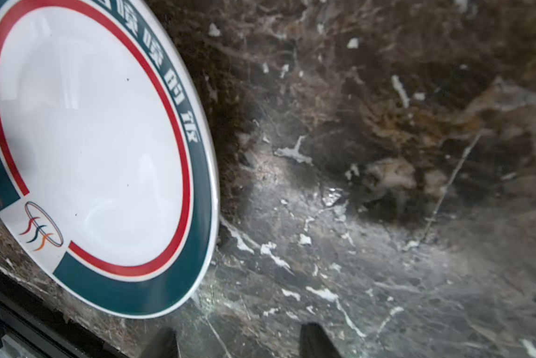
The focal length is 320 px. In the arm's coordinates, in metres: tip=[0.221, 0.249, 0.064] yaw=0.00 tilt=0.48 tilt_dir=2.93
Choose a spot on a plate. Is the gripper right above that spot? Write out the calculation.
Plate: at (81, 116)
Spot straight below the gripper: (290, 243)
Gap right in the image ≈ -0.110 m
Gap up in the image ≈ 0.043 m
Image right, in the arm's axes = (cos(yaw), sin(yaw)) = (cos(0.00), sin(0.00)) = (1.000, 0.000)
Image up, in the arm's axes = (-sin(yaw), cos(yaw)) = (0.000, 1.000)
Move = gap right · image right + gap up · image up = -0.110 · (1.000, 0.000) + 0.043 · (0.000, 1.000) = (-0.110, 0.043) m
Goal = tip + move = (0.221, 0.249) + (-0.110, 0.043) = (0.111, 0.292) m
Distance to move = √((-0.110)² + 0.043²) = 0.118 m
Lined up (within 0.02 m)? 0.118 ≥ 0.02, so no
